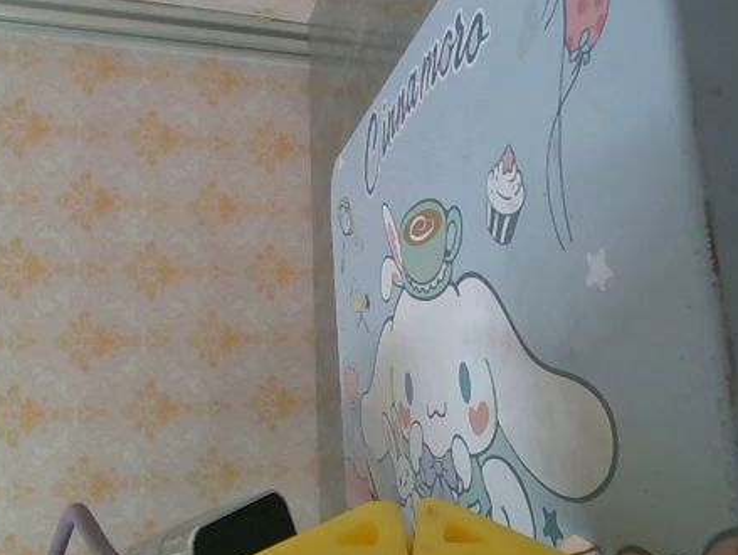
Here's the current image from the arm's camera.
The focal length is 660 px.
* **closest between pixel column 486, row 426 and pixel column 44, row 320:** Pixel column 486, row 426.
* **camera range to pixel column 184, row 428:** 691 millimetres.
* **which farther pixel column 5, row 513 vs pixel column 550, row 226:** Pixel column 5, row 513.
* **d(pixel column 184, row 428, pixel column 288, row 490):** 129 millimetres.
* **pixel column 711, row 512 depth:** 70 millimetres.
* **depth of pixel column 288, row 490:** 712 millimetres.
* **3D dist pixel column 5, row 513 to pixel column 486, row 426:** 667 millimetres.
